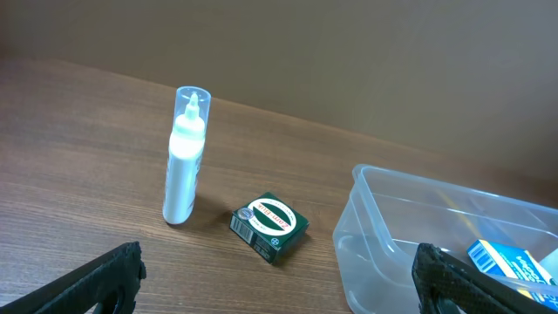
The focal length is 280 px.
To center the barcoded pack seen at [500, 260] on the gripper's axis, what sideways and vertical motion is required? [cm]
27.1 centimeters right / 19.1 centimeters down
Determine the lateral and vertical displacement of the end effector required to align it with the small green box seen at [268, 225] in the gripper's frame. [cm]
1.2 centimeters left / 12.2 centimeters down
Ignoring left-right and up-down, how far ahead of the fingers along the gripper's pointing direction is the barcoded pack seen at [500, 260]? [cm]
18.2 centimeters
